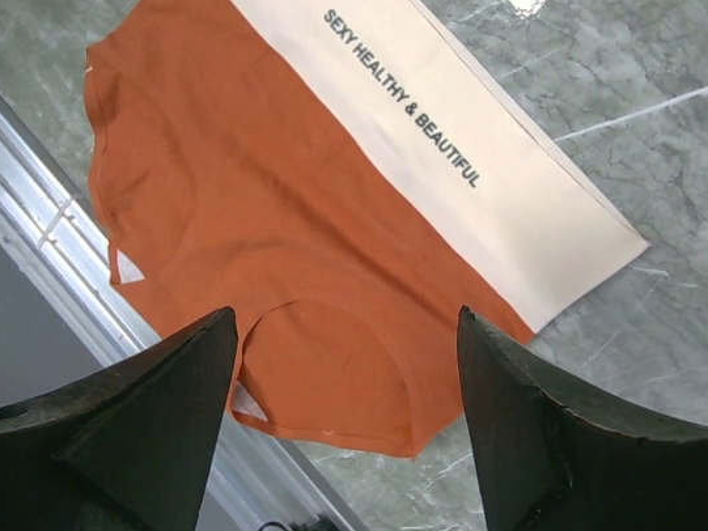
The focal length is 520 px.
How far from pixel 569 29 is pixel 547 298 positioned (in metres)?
0.140

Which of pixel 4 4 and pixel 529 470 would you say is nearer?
pixel 529 470

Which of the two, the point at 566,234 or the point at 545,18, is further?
the point at 566,234

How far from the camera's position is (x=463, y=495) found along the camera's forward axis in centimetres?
34.2

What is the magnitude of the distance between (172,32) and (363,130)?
13.8 cm

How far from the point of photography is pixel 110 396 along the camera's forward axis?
8.5 cm

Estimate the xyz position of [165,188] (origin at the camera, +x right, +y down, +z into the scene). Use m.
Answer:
(-0.128, -0.052, 0.350)

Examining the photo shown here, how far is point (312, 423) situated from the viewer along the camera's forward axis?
364 millimetres

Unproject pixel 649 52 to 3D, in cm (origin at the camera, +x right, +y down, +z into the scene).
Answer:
(14.1, -10.1, 23.9)

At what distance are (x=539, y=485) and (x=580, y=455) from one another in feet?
0.060

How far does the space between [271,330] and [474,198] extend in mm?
163

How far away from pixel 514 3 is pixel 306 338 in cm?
23.2

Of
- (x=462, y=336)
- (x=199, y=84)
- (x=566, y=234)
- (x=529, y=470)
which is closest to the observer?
(x=529, y=470)

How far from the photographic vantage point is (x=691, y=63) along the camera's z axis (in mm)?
235

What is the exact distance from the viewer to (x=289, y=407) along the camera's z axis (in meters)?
0.366

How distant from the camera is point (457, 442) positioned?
333mm

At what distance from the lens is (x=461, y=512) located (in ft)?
1.138

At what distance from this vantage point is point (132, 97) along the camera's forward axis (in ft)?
1.108

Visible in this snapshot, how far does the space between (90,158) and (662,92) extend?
36.0 cm

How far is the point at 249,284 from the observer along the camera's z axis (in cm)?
34.7

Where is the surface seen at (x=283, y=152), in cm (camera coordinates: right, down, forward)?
(-4.3, -6.9, 31.3)

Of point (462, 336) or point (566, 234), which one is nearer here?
point (462, 336)

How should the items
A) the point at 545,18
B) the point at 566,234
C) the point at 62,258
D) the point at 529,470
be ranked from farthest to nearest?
1. the point at 62,258
2. the point at 566,234
3. the point at 545,18
4. the point at 529,470
